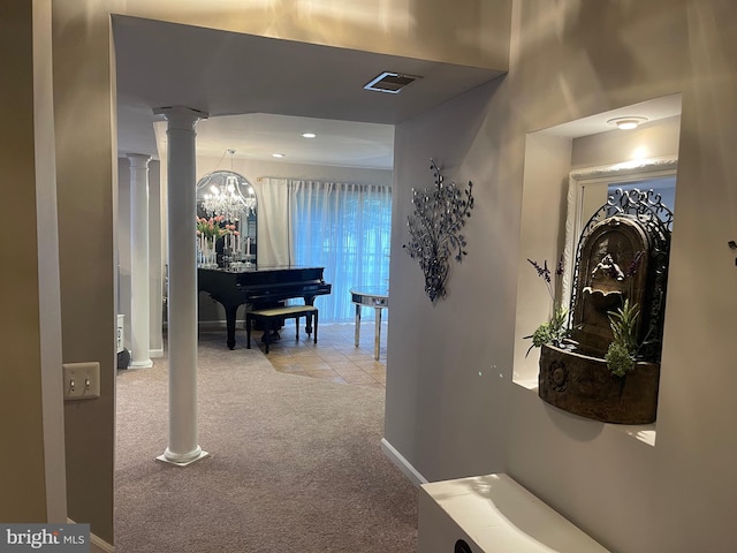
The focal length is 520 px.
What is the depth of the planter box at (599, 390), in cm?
164.4
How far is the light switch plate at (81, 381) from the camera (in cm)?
173.8
